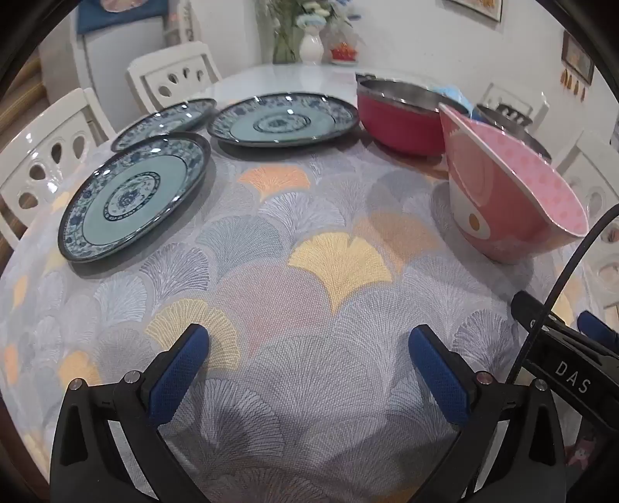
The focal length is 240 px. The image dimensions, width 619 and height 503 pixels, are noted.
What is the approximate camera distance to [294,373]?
9.4 cm

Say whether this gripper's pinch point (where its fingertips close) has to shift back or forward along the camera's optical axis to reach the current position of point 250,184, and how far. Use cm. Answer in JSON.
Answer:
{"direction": "forward", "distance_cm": 4.1}

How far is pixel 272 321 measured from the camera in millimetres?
109

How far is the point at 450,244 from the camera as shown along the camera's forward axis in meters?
0.137

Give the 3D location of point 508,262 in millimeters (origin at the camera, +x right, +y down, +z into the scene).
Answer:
(142, 3, 122)

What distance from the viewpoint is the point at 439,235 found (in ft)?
0.464

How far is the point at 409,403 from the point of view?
0.274 feet

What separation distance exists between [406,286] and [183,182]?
0.187 meters

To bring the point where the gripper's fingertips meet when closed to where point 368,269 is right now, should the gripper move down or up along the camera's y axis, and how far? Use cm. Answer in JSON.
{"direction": "up", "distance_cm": 2.9}

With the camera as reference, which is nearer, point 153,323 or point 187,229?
point 153,323

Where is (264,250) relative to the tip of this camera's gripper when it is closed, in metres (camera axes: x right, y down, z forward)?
(-0.024, -0.039, 0.003)

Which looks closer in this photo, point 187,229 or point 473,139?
point 473,139

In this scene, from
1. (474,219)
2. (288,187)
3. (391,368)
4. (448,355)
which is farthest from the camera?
(288,187)

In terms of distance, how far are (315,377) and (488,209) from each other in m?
0.126

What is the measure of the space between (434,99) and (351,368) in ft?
0.933

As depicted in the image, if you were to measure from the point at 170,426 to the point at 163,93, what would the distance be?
76.3 cm

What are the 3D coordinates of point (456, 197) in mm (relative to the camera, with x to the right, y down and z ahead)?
(100, -41, 132)

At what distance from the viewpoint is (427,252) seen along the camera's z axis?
13.3cm

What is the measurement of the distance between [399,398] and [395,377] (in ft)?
0.034

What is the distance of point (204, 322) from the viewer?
10.7 cm

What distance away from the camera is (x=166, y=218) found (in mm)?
152

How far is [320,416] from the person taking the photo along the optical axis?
8.3 cm

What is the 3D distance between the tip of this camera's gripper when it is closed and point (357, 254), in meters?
0.047

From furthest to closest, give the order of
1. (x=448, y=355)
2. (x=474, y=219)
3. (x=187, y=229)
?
(x=187, y=229), (x=474, y=219), (x=448, y=355)

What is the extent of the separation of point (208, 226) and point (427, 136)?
19.5 cm

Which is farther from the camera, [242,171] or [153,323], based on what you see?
[242,171]

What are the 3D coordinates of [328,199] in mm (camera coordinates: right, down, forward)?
(15, -41, 161)
